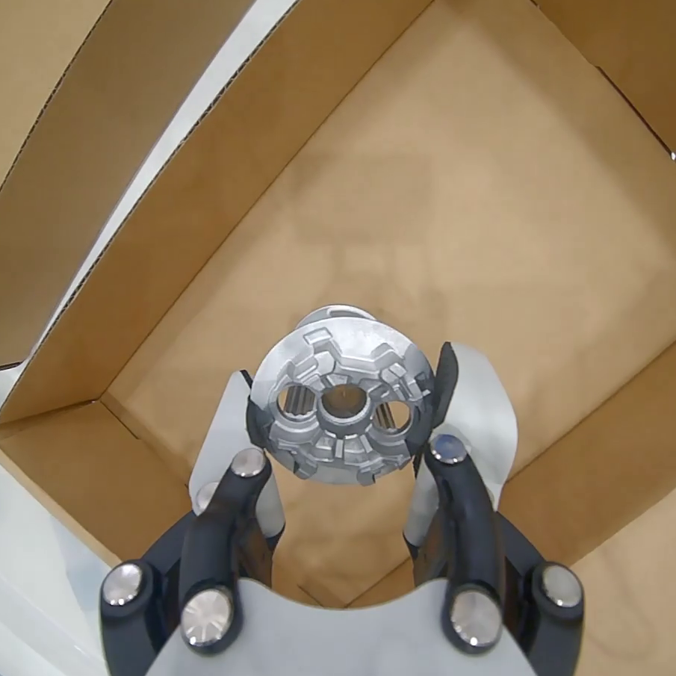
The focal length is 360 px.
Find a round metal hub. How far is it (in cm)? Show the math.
Location: (338, 416)
Endpoints: (291, 469), (397, 331)
Size in pixels = sqrt((397 - 291)**2 + (469 - 331)**2) = 174 px
Actual size ~ 5.4 cm
Depth = focal length * actual size / size in pixels = 360 * 5.4 / 174 = 11.2 cm
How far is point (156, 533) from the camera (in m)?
0.17
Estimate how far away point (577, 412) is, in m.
0.19
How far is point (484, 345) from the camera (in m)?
0.19
